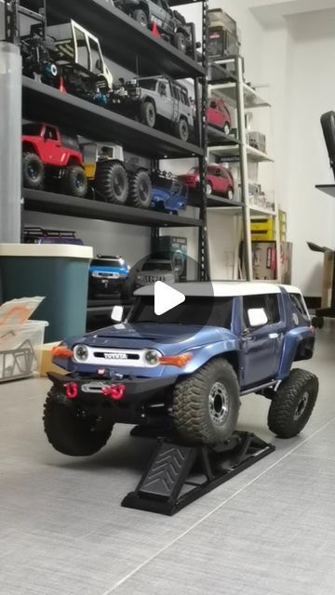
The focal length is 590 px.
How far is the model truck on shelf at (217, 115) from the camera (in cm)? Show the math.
Edge pixels: (219, 98), (219, 130)
True span: about 29.3 cm
Apparent span = 130 - 98 = 32 px
Distance = focal length * true span / apparent span = 590 * 29.3 / 32 = 540.2 cm
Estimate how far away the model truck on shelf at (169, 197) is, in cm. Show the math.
Edge pixels: (168, 176), (168, 213)
True span: about 26.5 cm
Apparent span = 213 - 176 = 37 px
Distance = focal length * true span / apparent span = 590 * 26.5 / 37 = 422.6 cm
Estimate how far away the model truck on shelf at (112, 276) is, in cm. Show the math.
Edge pixels: (109, 255), (109, 297)
True span: about 24.5 cm
Apparent span = 297 - 255 = 42 px
Distance = focal length * true span / apparent span = 590 * 24.5 / 42 = 344.2 cm
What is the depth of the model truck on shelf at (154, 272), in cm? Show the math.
Edge pixels: (136, 274), (178, 269)
True span: about 21.9 cm
Apparent span = sqrt((178 - 136)^2 + (274 - 269)^2) = 42 px
Distance = focal length * true span / apparent span = 590 * 21.9 / 42 = 307.6 cm
